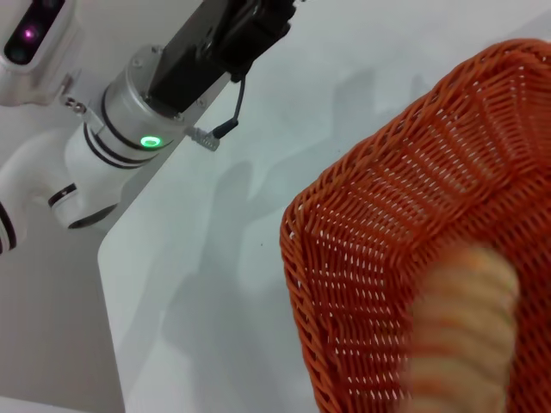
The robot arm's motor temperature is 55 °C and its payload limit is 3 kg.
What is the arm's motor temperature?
The arm's motor temperature is 55 °C.

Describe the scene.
A woven basket sits on a white surface with a blurry, light brown, ridged item that looks like bread inside it. At the upper left is part of a white robot arm with a glowing green light and a black attachment.

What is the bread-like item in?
A woven basket

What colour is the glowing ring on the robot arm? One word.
Green

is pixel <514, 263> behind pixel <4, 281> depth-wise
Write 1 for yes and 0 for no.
0

